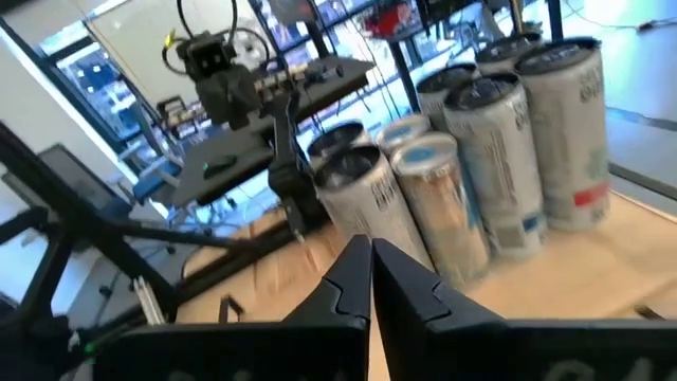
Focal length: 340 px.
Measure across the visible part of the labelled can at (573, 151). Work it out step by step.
True size ≈ 15.6 cm
Opposite edges: (555, 43), (586, 228)
Apparent size = √((586 − 555)² + (228 − 43)²) = 188 px
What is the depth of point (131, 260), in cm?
66.8
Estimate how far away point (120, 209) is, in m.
2.77
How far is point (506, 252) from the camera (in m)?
0.30
